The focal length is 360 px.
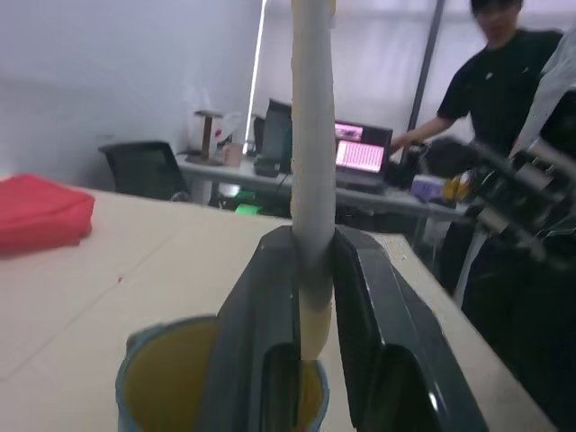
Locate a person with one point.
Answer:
[504, 81]

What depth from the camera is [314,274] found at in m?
0.091

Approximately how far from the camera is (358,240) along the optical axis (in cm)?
8.4

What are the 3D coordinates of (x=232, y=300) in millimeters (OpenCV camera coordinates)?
(-10, 16, 66)

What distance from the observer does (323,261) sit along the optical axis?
0.091m

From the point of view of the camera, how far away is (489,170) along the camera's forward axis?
0.208m

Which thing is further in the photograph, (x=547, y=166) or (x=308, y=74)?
(x=547, y=166)

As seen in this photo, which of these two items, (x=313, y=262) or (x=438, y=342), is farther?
(x=313, y=262)

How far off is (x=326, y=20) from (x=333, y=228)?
5.3cm

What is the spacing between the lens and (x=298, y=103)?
0.299 ft

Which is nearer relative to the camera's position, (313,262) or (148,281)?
(313,262)

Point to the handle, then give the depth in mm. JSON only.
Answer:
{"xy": [314, 180], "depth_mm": 91}

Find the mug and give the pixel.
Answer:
(154, 382)

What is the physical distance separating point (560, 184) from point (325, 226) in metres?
0.188

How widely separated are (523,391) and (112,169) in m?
1.034

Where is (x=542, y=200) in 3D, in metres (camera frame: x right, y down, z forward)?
(0.151, -0.010, 0.209)

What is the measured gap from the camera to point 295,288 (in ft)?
0.219

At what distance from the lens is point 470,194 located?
0.215 m

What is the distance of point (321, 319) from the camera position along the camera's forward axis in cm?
9.5

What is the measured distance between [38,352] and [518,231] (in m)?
0.362
